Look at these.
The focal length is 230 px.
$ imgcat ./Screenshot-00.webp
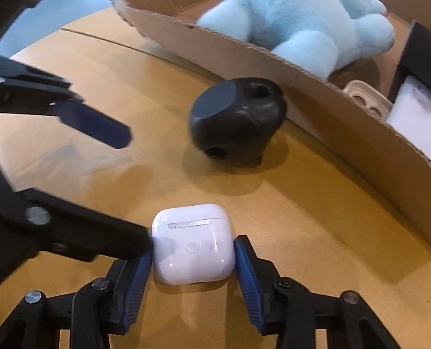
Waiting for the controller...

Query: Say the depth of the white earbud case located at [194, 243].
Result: About 10.8 centimetres.
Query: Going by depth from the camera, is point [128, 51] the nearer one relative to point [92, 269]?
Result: No.
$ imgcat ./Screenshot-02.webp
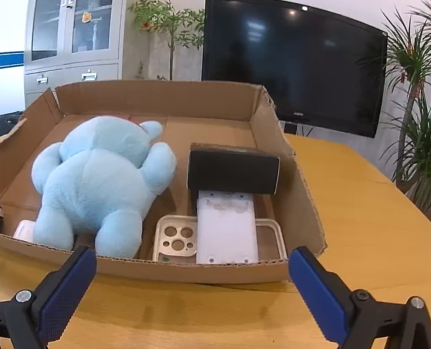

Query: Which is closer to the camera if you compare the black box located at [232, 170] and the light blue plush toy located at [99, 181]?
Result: The light blue plush toy.
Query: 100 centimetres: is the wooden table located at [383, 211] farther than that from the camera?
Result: No.
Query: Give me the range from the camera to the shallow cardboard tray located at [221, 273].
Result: About 19.6 centimetres.
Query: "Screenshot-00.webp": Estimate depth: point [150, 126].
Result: About 19.6 centimetres.
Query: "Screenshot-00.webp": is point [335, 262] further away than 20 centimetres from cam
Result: No.
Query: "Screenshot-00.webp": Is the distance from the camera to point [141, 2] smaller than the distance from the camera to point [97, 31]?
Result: Yes.
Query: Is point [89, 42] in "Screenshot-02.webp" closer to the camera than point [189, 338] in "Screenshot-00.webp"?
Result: No.
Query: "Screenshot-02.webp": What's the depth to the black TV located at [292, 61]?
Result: About 114.1 centimetres.
